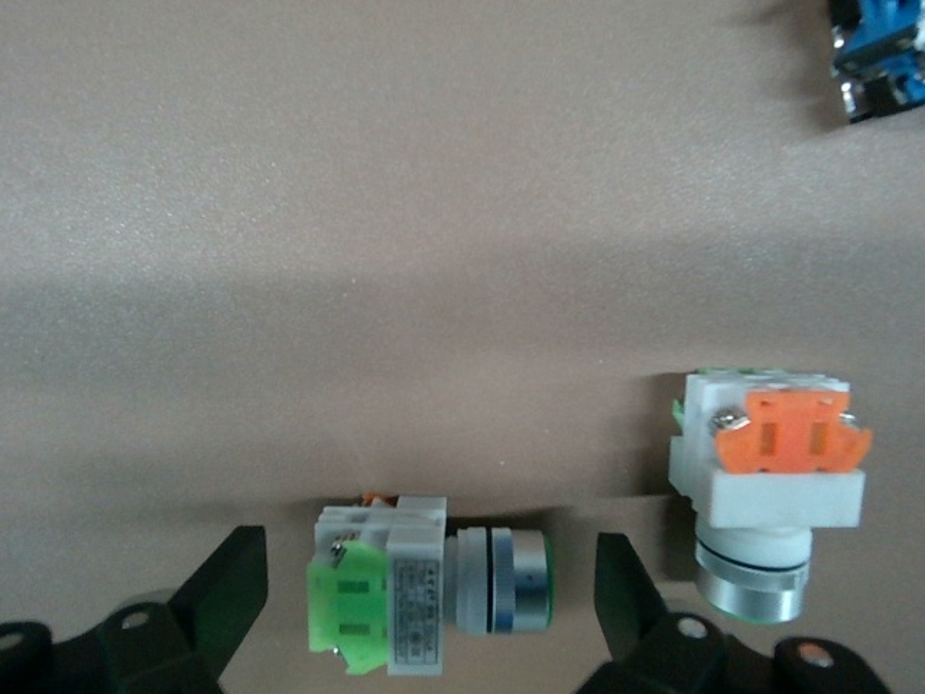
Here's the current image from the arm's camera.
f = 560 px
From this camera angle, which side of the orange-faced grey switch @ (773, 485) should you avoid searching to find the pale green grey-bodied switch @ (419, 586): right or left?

Right.

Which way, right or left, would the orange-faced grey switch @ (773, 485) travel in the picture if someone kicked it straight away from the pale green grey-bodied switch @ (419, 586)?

Right.

